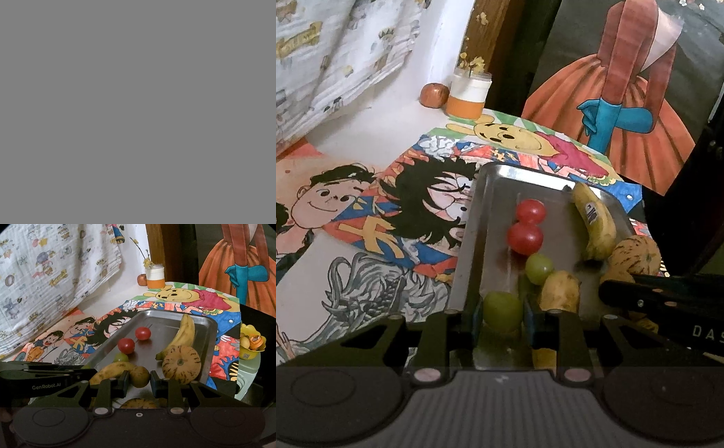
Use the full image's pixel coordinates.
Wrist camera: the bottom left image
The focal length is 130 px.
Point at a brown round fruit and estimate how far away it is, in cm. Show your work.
Pixel: (140, 376)
Edge pixels: (138, 365), (142, 387)
Apparent size = √((142 - 138)² + (387 - 365)²) = 22 px
Physical size ≈ 2.4 cm
Depth = focal length · physical size / apparent size = 130 · 2.4 / 22 = 14.2 cm
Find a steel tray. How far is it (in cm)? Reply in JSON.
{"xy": [172, 317], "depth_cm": 31.3}
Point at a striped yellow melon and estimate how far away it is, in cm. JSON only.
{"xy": [181, 364], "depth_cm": 15.1}
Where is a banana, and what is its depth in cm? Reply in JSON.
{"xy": [184, 334], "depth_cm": 21.1}
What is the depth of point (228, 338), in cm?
22.6
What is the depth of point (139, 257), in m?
0.56
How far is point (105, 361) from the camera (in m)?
0.24
